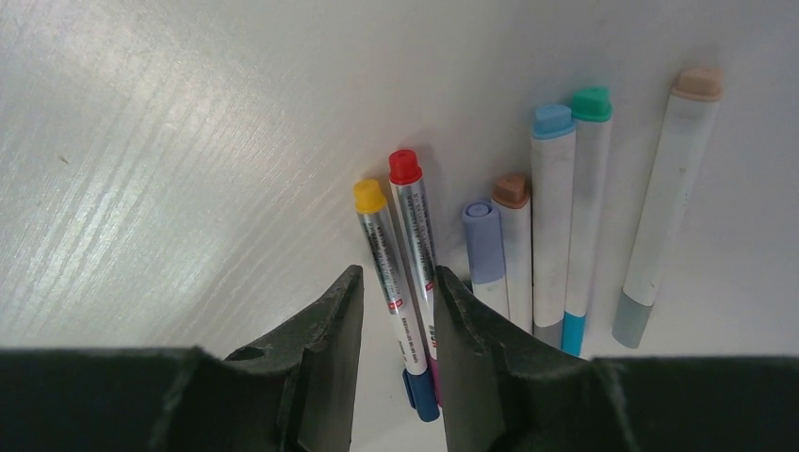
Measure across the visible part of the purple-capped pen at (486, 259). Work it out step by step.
Physical size ≈ 1.3 cm
Edge pixels: (468, 262), (504, 258)
Apparent size = √((504 - 468)² + (262 - 258)²) = 36 px
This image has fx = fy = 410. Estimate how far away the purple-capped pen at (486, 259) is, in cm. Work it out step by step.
Depth = focal length · physical size / apparent size = 410 · 1.3 / 36 = 14.8 cm
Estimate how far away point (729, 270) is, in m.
0.17
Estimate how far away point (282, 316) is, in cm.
17.3
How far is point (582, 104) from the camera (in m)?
0.12
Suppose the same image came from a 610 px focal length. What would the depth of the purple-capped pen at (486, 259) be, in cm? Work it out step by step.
Depth = focal length · physical size / apparent size = 610 · 1.3 / 36 = 22.0 cm
